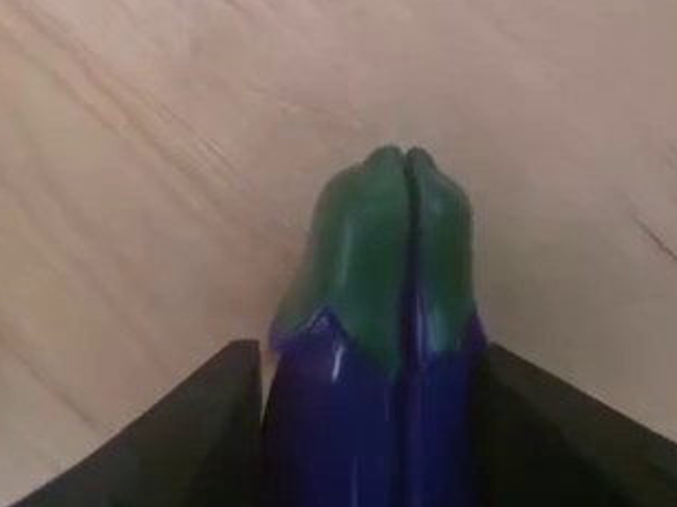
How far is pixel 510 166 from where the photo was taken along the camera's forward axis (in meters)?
0.108

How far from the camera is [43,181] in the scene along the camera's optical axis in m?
0.115

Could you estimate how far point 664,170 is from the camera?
106mm

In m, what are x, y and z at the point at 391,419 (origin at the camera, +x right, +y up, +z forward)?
(0.006, -0.020, 0.086)

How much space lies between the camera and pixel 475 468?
0.293ft

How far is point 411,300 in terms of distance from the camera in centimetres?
8.9

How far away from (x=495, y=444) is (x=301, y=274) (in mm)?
33

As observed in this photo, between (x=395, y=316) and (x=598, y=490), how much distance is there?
0.030 m

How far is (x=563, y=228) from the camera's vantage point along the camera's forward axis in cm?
10.8

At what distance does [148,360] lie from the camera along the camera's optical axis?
116mm

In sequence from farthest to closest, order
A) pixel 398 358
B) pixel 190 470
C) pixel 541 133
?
pixel 541 133 > pixel 398 358 > pixel 190 470

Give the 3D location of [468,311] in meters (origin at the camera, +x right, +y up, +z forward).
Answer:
(0.017, -0.007, 0.092)

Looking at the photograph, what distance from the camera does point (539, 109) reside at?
0.351 ft

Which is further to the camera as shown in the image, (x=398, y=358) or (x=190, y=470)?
(x=398, y=358)

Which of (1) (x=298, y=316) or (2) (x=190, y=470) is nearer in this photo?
(2) (x=190, y=470)

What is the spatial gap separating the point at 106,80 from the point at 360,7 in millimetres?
41

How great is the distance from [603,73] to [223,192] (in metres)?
0.060

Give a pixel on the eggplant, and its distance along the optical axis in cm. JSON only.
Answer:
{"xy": [375, 406], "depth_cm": 8.5}
